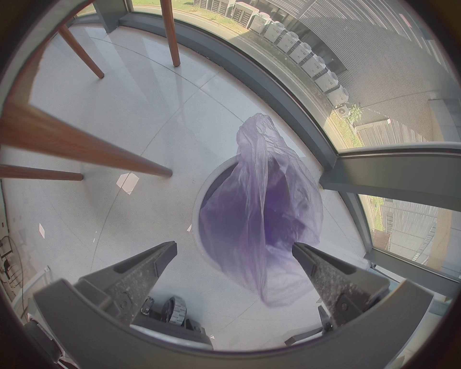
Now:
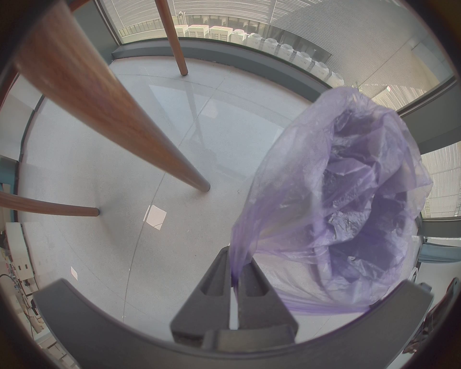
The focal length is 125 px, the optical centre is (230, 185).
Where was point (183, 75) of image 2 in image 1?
[175, 66]
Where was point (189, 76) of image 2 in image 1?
[179, 68]
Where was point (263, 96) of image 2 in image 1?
[238, 104]
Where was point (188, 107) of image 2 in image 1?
[171, 100]
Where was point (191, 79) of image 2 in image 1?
[180, 72]
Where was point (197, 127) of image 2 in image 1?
[173, 121]
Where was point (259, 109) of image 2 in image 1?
[230, 116]
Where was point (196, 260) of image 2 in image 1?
[154, 225]
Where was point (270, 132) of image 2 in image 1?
[233, 138]
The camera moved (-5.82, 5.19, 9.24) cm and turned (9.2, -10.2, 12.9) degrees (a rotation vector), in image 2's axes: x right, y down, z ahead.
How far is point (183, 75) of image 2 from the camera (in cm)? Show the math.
Same point in image 1: (175, 66)
Lens distortion: too large to triangulate
Depth by eye: about 33.1 cm
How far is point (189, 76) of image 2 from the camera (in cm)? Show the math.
Same point in image 1: (179, 68)
Lens distortion: too large to triangulate
Depth by eye: about 33.6 cm
